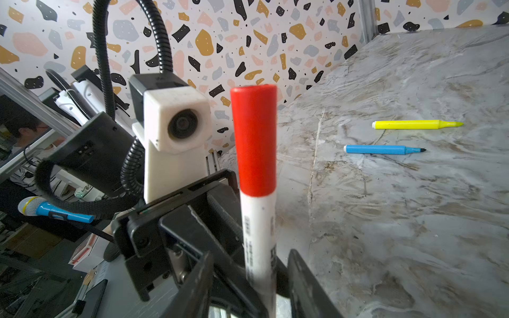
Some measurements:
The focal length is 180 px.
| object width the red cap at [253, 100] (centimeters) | 1.5 |
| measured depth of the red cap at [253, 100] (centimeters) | 5.5 |
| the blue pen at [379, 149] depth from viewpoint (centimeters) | 32.9 |
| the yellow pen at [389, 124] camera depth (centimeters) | 35.2 |
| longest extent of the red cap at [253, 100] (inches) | 1.5 |
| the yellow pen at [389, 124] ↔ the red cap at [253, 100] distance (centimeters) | 40.6 |
